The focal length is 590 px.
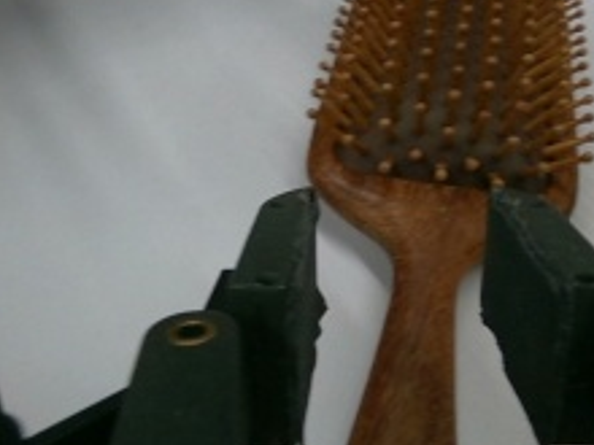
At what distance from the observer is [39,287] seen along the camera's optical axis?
0.17 metres

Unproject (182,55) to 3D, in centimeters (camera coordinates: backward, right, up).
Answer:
(-23.3, -4.4, 6.6)

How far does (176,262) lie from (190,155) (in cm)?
4.3

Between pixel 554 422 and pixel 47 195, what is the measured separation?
16.9 centimetres

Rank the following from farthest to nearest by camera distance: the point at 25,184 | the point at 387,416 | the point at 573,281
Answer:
the point at 25,184 > the point at 387,416 > the point at 573,281

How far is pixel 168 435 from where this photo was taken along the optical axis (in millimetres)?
55

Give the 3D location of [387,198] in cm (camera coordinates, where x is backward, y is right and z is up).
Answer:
(-17.3, 2.7, 0.7)

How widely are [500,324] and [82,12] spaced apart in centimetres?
22.9

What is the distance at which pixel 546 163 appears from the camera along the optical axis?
0.17 metres

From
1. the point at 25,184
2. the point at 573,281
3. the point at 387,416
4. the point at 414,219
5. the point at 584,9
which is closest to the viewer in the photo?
the point at 573,281

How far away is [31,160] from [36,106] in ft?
0.09

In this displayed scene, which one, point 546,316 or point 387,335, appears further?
point 387,335

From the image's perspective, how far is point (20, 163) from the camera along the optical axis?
0.20 meters

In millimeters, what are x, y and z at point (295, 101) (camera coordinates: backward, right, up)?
(-213, 0, 44)

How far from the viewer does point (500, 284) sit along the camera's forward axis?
0.09m

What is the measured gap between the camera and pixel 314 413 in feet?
0.48

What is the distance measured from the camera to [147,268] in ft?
0.58

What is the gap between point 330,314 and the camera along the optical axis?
0.534 ft

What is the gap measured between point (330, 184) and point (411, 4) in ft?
0.29

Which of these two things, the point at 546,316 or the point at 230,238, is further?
the point at 230,238

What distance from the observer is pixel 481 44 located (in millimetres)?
204

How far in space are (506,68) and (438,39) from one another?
0.03 meters

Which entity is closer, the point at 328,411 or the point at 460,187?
the point at 328,411
